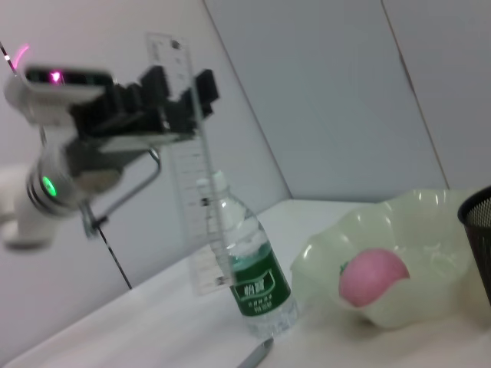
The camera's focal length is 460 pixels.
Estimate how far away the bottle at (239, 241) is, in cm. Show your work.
Physical size ≈ 16.9 cm
Edge pixels: (214, 186), (280, 333)
Size in the image = √((280 − 214)² + (333 − 186)²) = 161 px
Depth = focal length × physical size ÷ size in the image = 460 × 16.9 ÷ 161 = 48.3 cm
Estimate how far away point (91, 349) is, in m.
0.67
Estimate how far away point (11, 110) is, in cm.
77.5
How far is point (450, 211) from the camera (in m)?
0.50
